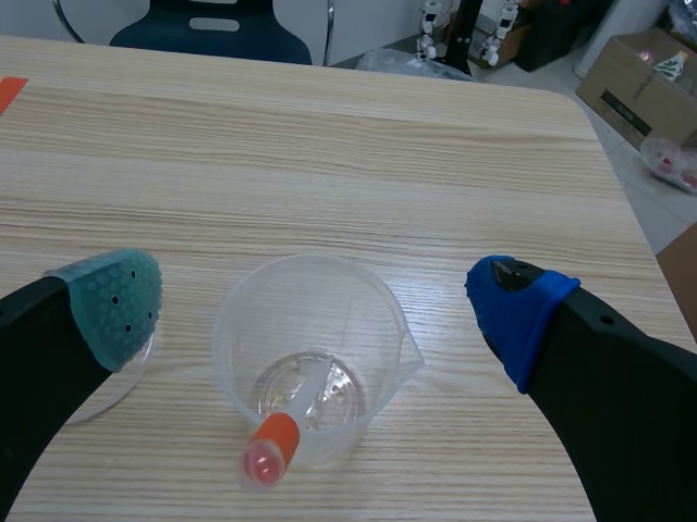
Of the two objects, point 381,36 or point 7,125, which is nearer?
point 7,125

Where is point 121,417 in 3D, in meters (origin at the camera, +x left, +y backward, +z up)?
(0.126, -0.227, -0.085)

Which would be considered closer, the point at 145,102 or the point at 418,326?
the point at 418,326

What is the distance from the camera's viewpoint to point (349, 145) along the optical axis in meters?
0.365

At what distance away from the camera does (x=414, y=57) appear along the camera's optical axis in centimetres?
154.9

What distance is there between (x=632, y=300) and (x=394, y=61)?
1423mm

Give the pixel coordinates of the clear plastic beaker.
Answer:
(307, 367)

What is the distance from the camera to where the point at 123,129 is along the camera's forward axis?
0.347m

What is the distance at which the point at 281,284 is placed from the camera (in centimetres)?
18.1

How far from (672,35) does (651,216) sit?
80.8 centimetres

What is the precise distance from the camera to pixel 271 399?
237 mm

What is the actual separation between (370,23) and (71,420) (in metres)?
1.617

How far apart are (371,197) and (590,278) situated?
175 mm

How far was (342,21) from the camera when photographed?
1.452 m

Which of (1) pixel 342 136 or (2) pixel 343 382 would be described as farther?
(1) pixel 342 136

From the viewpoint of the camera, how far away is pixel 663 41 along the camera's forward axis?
1595mm

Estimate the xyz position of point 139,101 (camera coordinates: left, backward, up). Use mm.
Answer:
(188, -368, 137)

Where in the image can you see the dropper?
(285,422)

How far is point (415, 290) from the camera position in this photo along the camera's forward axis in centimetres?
29.1
